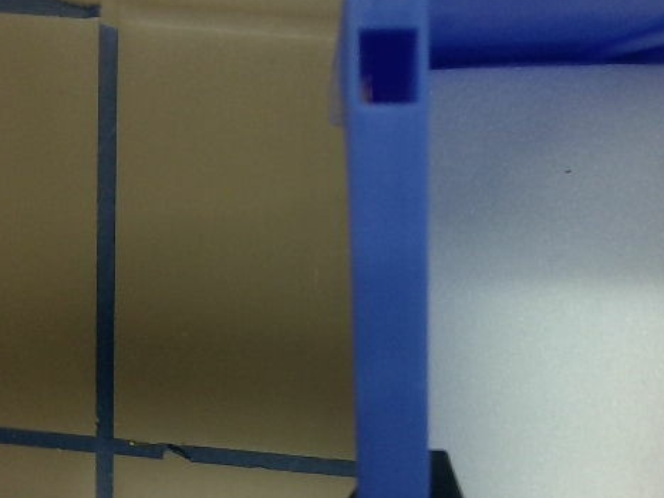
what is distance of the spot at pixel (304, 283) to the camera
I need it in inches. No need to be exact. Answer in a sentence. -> The depth of the spot at pixel (304, 283) is 14 in.
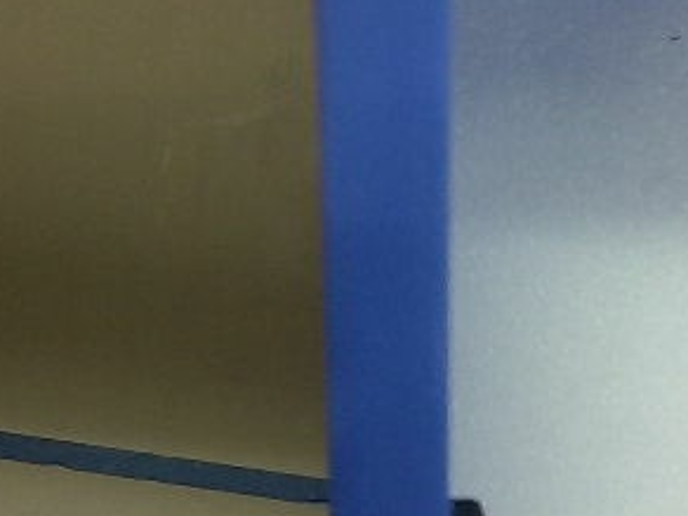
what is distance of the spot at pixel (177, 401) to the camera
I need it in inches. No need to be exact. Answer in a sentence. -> The depth of the spot at pixel (177, 401) is 15 in.
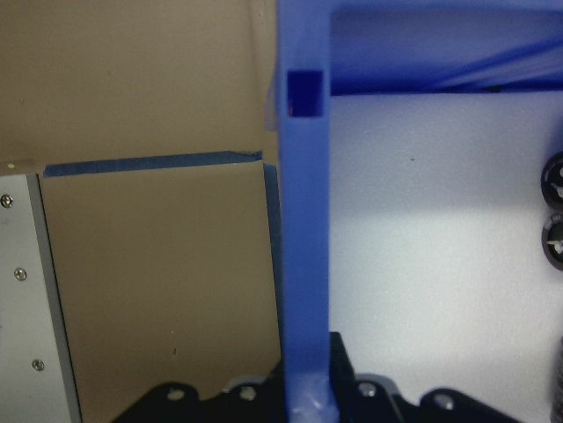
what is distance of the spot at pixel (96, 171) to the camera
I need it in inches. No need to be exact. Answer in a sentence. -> The depth of the spot at pixel (96, 171) is 13 in.
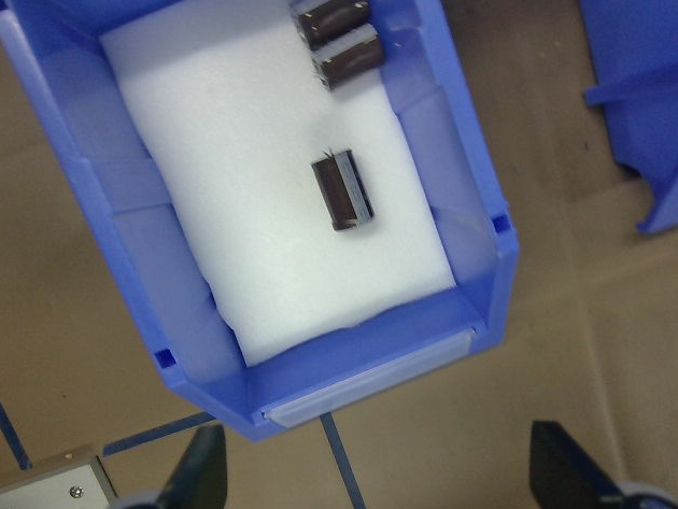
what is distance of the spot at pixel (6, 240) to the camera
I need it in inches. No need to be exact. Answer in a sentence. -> The depth of the spot at pixel (6, 240) is 15 in.
